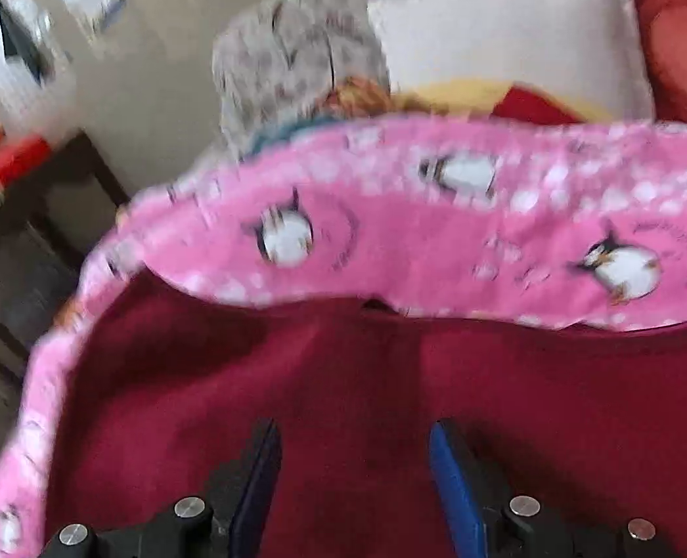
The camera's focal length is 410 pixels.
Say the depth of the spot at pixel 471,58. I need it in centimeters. about 46.0 centimeters
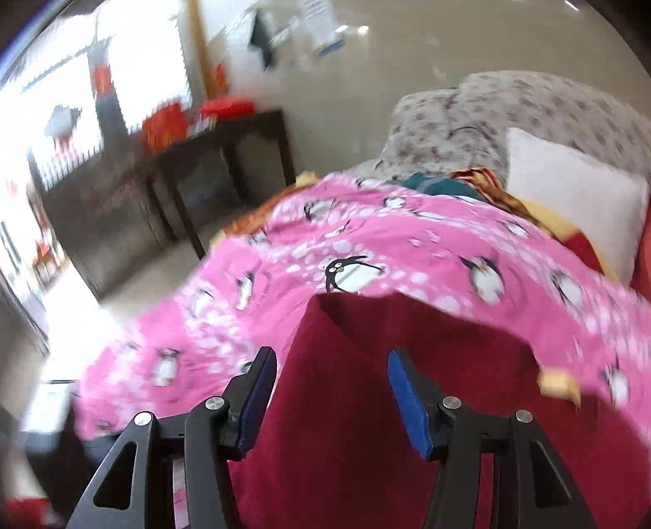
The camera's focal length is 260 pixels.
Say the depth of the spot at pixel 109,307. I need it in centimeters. about 141.7 centimeters
